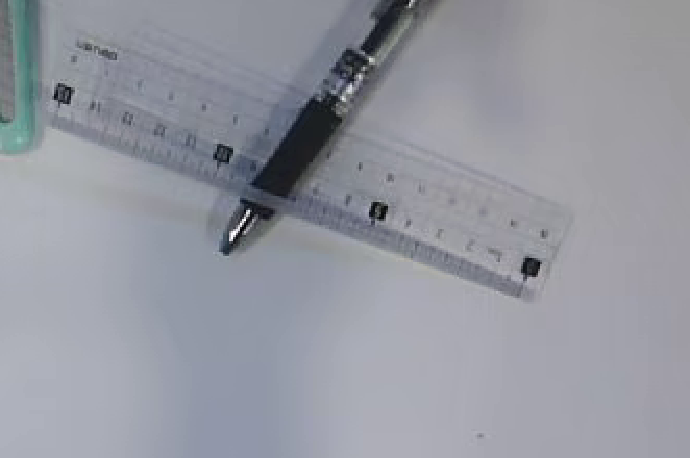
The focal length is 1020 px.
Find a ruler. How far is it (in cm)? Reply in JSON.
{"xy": [153, 100], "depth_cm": 30.1}
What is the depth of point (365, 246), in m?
0.32
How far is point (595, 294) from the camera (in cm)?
31.1
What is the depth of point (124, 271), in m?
0.32
